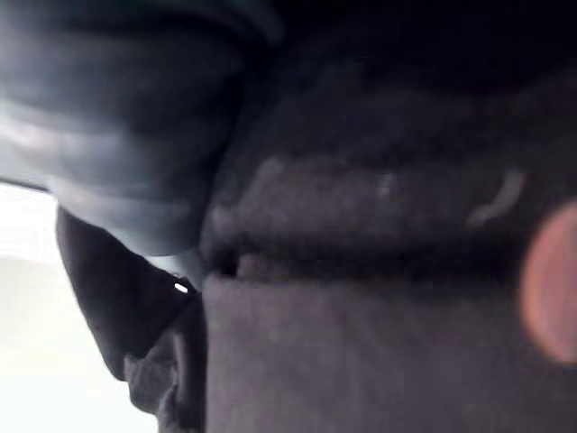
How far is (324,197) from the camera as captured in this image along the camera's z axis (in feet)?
0.198

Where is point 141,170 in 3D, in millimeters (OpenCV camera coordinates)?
(-30, -13, 64)

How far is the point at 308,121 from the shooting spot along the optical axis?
64 millimetres

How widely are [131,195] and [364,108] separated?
0.058 metres

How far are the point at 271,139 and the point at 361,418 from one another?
61 mm

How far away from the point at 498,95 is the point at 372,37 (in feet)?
0.102

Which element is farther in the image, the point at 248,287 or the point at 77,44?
the point at 248,287

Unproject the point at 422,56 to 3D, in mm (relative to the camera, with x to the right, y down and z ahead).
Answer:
(31, -37, 60)

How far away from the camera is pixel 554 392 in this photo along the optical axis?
52 mm

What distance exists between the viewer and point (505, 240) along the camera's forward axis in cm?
6.1

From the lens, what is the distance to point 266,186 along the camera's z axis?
6.7cm

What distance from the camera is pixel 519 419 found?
0.173 feet

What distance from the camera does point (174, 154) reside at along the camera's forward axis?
2.52 inches

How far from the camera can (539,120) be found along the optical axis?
0.061m

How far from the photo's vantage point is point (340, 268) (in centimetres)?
6.1

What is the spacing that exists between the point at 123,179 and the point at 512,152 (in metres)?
0.086

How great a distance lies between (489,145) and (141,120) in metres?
0.074

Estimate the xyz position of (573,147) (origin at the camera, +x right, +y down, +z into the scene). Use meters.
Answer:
(0.061, -0.017, 0.058)

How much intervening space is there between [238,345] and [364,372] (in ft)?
0.095
